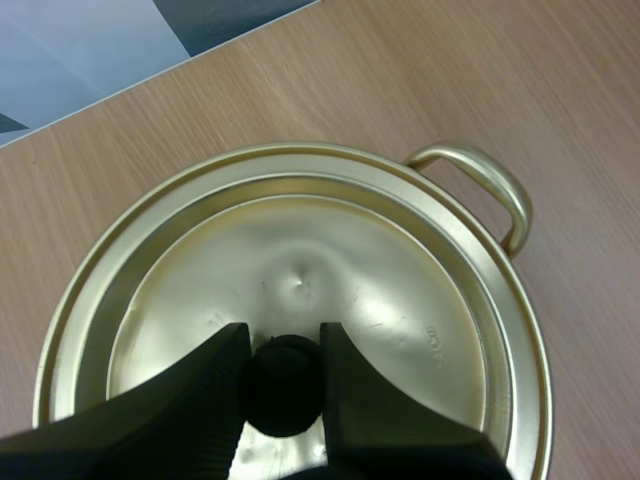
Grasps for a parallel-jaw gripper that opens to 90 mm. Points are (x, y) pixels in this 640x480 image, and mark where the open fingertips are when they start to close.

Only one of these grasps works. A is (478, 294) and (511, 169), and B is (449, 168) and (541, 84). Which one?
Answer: A

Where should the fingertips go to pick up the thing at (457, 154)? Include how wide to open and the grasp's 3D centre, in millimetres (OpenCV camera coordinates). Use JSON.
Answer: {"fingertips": [[385, 140], [539, 266]], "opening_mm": 80, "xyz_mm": [54, -15, 158]}

